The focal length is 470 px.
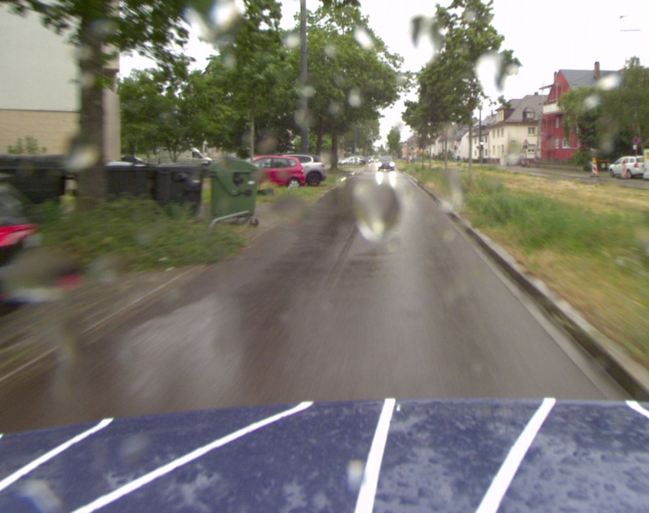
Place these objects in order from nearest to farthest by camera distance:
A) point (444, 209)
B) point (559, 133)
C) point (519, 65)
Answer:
1. point (444, 209)
2. point (519, 65)
3. point (559, 133)

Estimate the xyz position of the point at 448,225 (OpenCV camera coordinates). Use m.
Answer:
(2.78, -0.66, 10.20)

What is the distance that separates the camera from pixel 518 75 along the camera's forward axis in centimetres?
1398

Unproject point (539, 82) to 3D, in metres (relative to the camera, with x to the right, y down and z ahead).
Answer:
(28.66, -22.68, 56.42)

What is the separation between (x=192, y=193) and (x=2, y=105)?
1462cm

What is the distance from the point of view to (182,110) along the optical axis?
26552mm

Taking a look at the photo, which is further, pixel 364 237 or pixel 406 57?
pixel 406 57

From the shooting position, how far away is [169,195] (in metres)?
9.68

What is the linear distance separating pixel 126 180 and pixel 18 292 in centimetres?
534

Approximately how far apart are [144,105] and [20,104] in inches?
270

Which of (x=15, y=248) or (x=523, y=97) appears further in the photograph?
(x=523, y=97)

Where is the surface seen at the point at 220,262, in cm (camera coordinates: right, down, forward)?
(-148, 5, 746)

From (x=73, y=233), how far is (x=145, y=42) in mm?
3271

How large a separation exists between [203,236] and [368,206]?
24.9 ft

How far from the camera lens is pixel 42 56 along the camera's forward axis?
19644 mm

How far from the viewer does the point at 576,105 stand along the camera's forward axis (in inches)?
1715

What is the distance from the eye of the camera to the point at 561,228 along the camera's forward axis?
746 centimetres

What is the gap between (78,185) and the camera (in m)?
7.51

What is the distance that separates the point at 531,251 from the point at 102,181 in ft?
22.1

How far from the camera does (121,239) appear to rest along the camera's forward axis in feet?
23.5

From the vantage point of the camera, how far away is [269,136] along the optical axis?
36978mm

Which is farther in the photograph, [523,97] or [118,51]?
[523,97]

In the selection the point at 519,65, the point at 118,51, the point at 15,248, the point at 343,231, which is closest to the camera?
the point at 15,248
